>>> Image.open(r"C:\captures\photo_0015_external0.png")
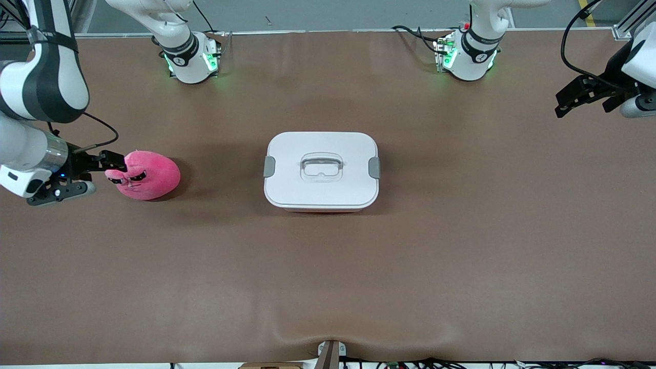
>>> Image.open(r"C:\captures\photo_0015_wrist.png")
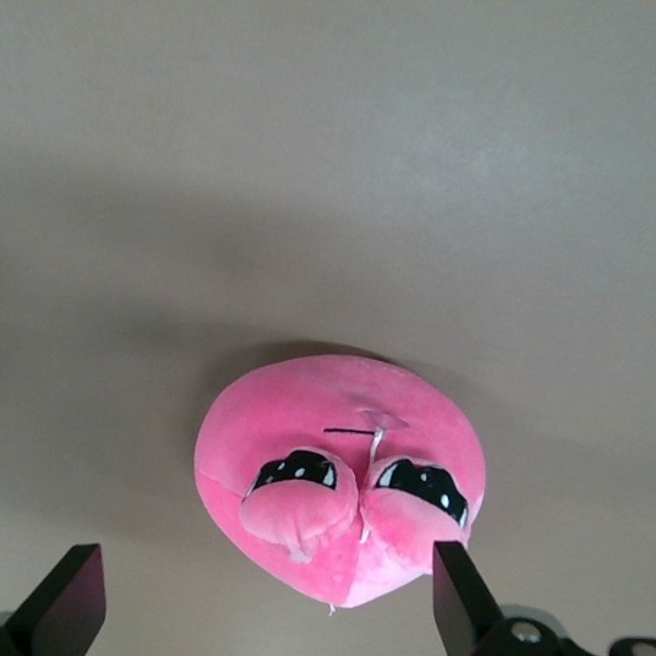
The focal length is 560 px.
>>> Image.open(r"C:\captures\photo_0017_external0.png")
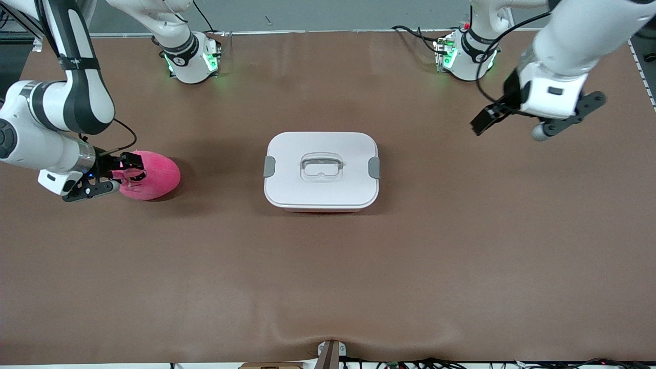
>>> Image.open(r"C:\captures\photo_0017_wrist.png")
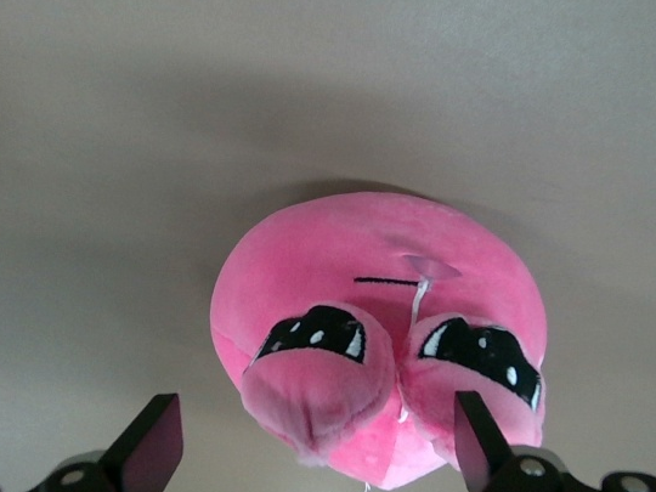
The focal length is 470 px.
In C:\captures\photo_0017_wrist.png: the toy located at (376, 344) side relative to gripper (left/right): right
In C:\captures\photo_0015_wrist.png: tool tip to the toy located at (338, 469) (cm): 11
